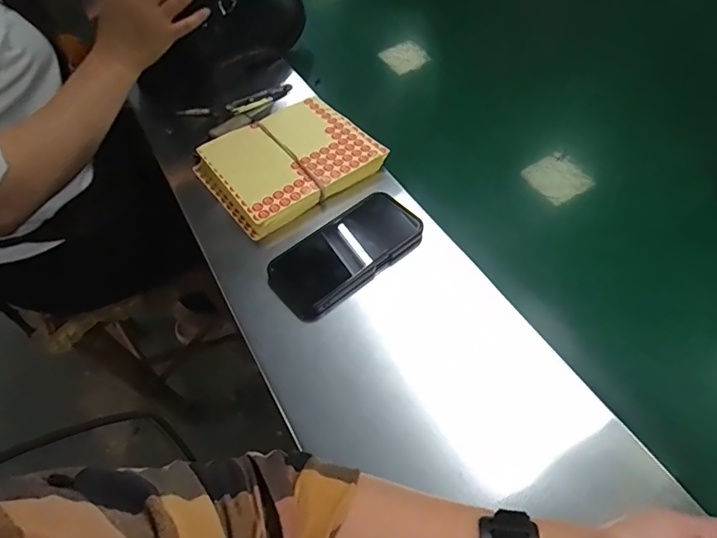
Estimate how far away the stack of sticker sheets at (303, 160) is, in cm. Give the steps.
Edges: (218, 201), (352, 123)
Real span ≈ 19.7 cm
Span in the image = √((352 − 218)² + (201 − 123)²) = 155 px
Focal length ≈ 460 px
Depth = focal length × real span ÷ span in the image = 460 × 19.7 ÷ 155 = 58.5 cm
